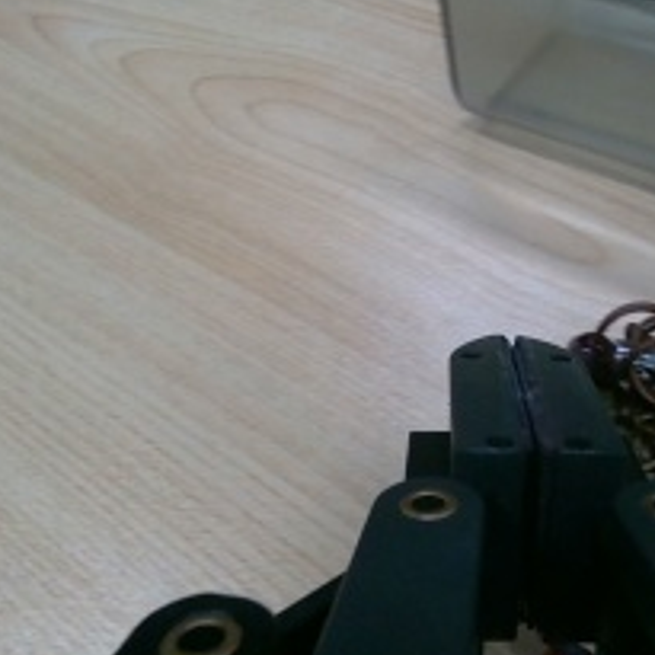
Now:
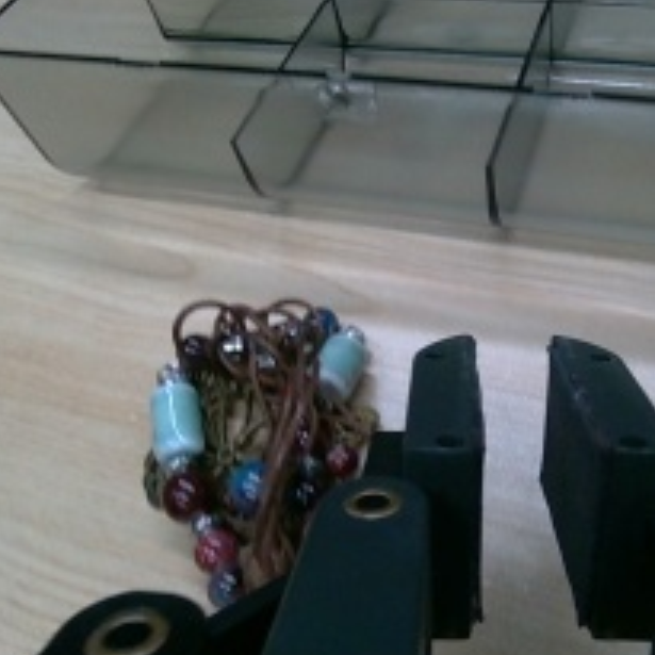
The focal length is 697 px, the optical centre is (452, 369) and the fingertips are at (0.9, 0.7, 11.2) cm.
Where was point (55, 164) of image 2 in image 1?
[457, 92]
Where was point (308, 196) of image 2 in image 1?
out of view
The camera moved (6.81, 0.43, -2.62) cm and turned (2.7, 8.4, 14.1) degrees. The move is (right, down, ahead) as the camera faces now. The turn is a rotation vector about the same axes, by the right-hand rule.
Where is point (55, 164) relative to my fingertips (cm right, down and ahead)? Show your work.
Same point in image 1: (457, 92)
Lens distortion: small
With the camera's turn undone = (457, 92) rotated by (-2.7, -8.4, -14.1) degrees = (292, 144)
Parallax in x = 292 - 55 = 237 px
Pixels from centre = 292 - 452 = -160 px
Depth = (focal length * move right - pixels from centre * move ahead) / parallax = (697 * 6.81 - (-160) * (-2.62)) / 237 = (4746.57 - 419.2) / 237 = 4327.37 / 237 = 18.3 cm
Right of the camera = (x - centre x) * depth / focal length = (55 - 452) * 18.3 / 697 = -10.4 cm
Down from the camera = (y - centre y) * depth / focal length = (164 - 369) * 18.3 / 697 = -5.4 cm
From the fingertips = (right, down, depth) - fingertips = (-10.4, -5.4, 18.3) - (0.9, 0.7, 11.2) = (-11.3, -6.1, 7.1) cm
Between the fingers? no
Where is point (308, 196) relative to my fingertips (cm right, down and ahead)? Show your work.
Same point in image 1: out of view, so can't triangulate
Estimated depth: about 16.8 cm
Right of the camera = (x - centre x) * depth / focal length = (308 - 452) * 16.8 / 697 = -3.5 cm
Down from the camera = (y - centre y) * depth / focal length = (196 - 369) * 16.8 / 697 = -4.2 cm
From the fingertips = (right, down, depth) - fingertips = (-3.5, -4.2, 16.8) - (0.9, 0.7, 11.2) = (-4.4, -4.9, 5.6) cm
Between the fingers? no
